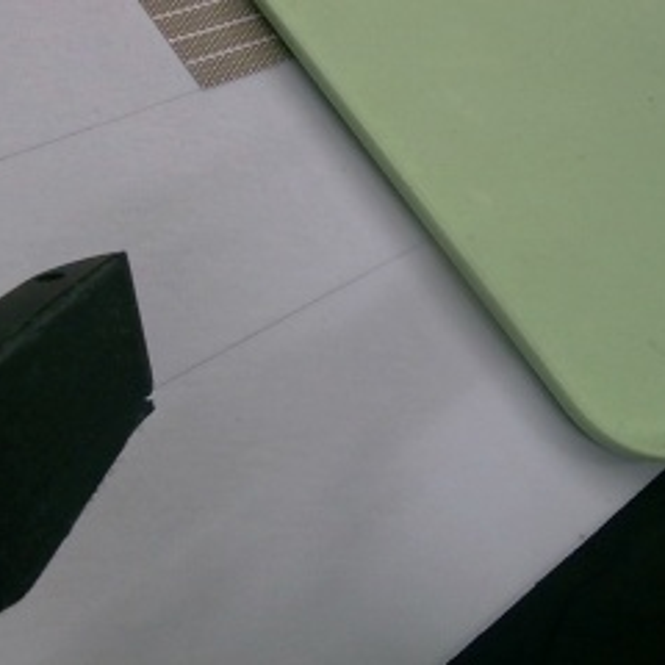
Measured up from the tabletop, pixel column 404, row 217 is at 0.000 metres.
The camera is 0.171 metres above the tabletop.
